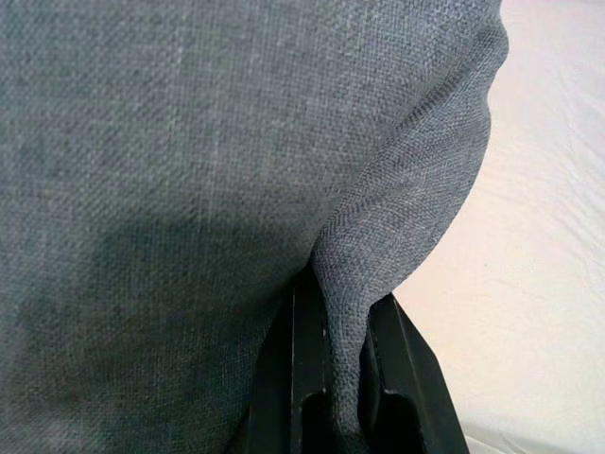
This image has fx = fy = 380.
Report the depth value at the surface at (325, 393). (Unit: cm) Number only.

6.1

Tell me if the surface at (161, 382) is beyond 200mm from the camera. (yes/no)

No

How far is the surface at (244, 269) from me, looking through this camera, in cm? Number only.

6.9

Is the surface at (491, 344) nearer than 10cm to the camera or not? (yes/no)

No

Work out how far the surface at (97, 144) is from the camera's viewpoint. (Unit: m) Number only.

0.057

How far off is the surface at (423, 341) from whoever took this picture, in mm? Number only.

69

